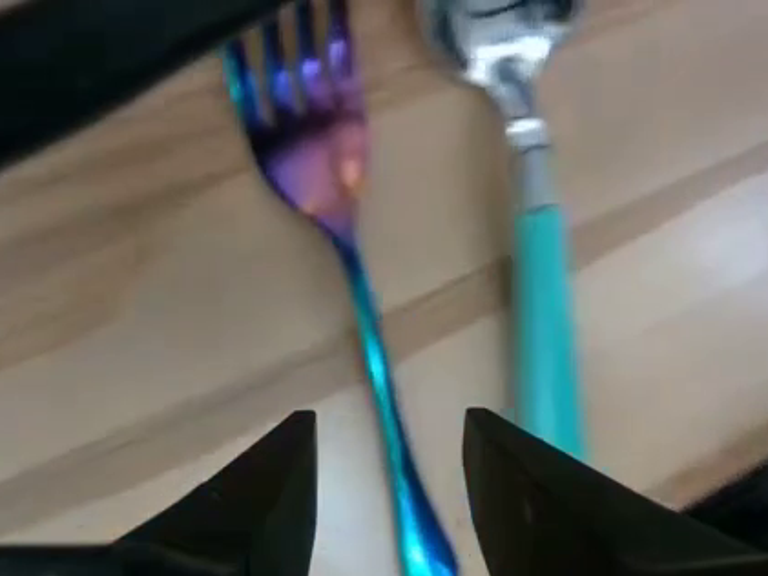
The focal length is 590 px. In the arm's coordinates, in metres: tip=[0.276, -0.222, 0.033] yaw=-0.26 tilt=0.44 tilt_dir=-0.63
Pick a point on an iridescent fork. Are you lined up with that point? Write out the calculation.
Iridescent fork: at (363, 308)
Spot straight below the gripper: (312, 333)
Gap right in the picture ≈ 0.012 m
Gap up in the picture ≈ 0.006 m
Picture right, in the arm's axes = (cos(yaw), sin(yaw)) = (cos(-0.26), sin(-0.26)) = (0.966, -0.257)
Picture up, in the arm's axes = (-sin(yaw), cos(yaw)) = (0.257, 0.966)
Move = gap right * picture right + gap up * picture up = 0.012 * (0.966, -0.257) + 0.006 * (0.257, 0.966) = (0.013, 0.003) m
Goal = tip + move = (0.276, -0.222) + (0.013, 0.003) = (0.289, -0.219) m
Distance to move = sqrt(0.013^2 + 0.003^2) = 0.013 m
Lined up (within 0.02 m)? 0.013 < 0.02, so yes
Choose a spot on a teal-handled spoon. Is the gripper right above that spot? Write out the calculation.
Teal-handled spoon: at (542, 290)
Spot straight below the gripper: (312, 333)
Gap right in the picture ≈ 0.057 m
Gap up in the picture ≈ 0.007 m
Picture right, in the arm's axes = (cos(yaw), sin(yaw)) = (cos(-0.26), sin(-0.26)) = (0.966, -0.257)
Picture up, in the arm's axes = (-sin(yaw), cos(yaw)) = (0.257, 0.966)
Move = gap right * picture right + gap up * picture up = 0.057 * (0.966, -0.257) + 0.007 * (0.257, 0.966) = (0.057, -0.008) m
Goal = tip + move = (0.276, -0.222) + (0.057, -0.008) = (0.333, -0.230) m
Distance to move = sqrt(0.057^2 + (-0.008)^2) = 0.058 m
Lined up (within 0.02 m)? 0.058 >= 0.02, so no
